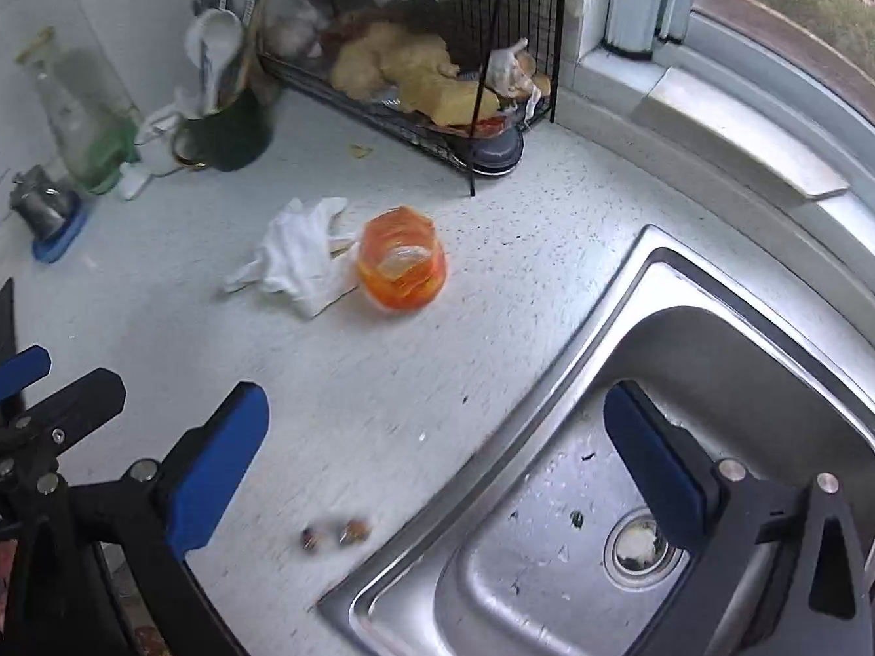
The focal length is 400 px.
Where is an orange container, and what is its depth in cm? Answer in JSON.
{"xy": [400, 251], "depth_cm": 26.0}
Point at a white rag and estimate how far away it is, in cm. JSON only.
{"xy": [294, 261], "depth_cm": 29.3}
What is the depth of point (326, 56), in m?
0.404
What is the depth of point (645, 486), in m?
0.078
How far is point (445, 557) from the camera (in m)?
0.201
